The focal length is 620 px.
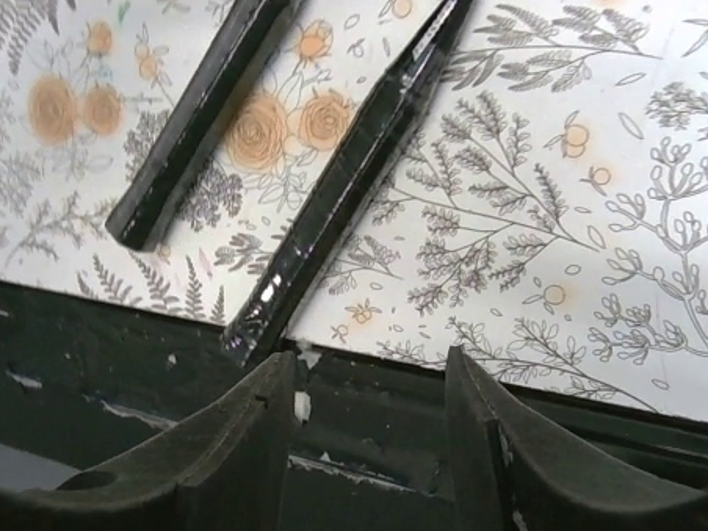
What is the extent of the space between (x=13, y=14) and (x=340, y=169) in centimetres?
25.3

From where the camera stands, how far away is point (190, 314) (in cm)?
36.0

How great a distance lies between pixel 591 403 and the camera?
273mm

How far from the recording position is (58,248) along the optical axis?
0.397 metres

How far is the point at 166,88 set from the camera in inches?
13.60

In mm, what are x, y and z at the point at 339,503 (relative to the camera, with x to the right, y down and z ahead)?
(-8, 131, 333)

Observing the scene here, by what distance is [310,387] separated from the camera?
0.335m

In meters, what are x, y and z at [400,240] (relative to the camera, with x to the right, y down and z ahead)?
(0.022, -0.012, 0.300)

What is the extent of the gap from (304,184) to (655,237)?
16.7 centimetres

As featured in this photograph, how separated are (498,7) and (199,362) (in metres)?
0.248

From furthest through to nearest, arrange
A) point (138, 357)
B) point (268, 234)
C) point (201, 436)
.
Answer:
point (138, 357) → point (268, 234) → point (201, 436)

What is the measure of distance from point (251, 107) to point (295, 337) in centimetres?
12.3

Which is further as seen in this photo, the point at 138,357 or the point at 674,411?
the point at 138,357

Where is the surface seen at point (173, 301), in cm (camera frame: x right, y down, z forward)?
(-10.6, 2.1, 36.4)

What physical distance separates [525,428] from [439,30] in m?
0.207

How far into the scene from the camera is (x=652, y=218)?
0.251 meters

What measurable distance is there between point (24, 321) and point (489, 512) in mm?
414

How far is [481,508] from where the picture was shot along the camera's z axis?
3.90 inches

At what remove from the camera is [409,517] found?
316mm

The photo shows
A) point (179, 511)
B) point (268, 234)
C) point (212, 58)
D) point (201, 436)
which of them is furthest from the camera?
point (268, 234)

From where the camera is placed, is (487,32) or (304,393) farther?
(304,393)

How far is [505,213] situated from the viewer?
277mm

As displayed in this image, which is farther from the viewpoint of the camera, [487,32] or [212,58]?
[212,58]
